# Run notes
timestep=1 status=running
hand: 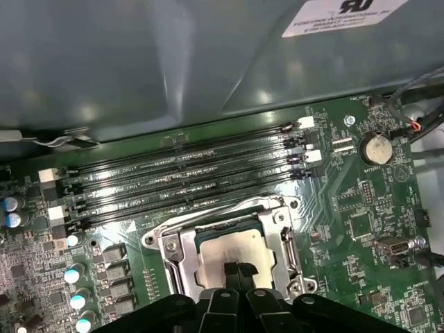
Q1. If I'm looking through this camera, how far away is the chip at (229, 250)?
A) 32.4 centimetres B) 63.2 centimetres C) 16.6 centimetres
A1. C)

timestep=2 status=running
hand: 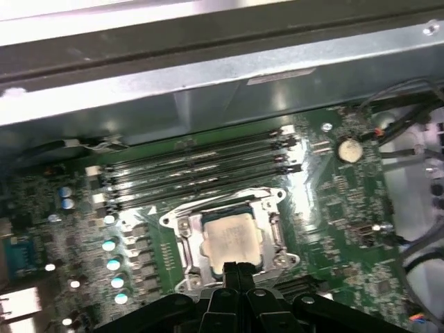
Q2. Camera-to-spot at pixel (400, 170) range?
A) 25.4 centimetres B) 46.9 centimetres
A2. A)

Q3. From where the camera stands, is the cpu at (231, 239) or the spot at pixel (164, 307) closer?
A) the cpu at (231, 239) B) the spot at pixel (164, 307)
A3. B)

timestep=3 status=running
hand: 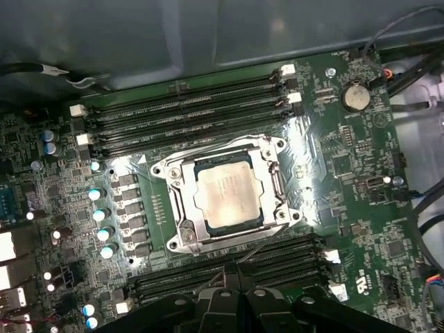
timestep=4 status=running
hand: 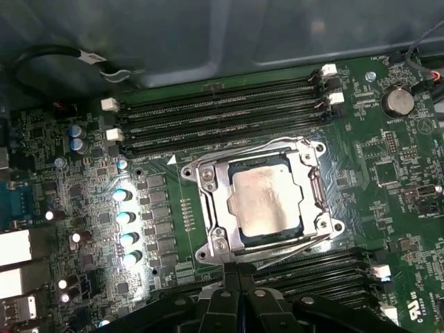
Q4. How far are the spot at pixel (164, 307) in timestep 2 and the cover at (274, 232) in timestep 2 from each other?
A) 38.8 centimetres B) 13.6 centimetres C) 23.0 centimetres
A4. B)

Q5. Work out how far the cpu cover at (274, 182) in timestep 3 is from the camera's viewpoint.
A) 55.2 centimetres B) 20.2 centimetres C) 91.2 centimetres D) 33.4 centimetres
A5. B)

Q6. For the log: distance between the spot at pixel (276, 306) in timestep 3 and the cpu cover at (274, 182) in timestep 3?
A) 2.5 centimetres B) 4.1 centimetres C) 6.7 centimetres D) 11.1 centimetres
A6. D)

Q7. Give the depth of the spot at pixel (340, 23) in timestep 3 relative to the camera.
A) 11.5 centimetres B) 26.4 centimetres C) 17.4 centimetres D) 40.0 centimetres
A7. C)

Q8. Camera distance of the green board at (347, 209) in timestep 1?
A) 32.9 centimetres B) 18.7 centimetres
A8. B)

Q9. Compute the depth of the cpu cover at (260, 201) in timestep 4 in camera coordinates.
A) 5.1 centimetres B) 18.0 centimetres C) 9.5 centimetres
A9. B)

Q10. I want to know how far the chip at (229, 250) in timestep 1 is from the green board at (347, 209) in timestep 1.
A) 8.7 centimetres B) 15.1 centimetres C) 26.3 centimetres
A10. A)

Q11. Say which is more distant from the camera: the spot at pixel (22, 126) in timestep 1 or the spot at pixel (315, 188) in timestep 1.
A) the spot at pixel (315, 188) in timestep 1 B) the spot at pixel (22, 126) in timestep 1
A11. A)

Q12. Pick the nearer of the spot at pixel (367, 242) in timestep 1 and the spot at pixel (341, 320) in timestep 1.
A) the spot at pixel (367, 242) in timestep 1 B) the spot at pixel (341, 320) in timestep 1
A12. B)

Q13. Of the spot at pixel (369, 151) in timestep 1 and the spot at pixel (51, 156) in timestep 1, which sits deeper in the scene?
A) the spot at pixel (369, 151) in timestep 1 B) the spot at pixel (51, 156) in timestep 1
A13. A)

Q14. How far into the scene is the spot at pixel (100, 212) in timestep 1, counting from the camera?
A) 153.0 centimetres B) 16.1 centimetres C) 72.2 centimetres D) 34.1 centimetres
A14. B)

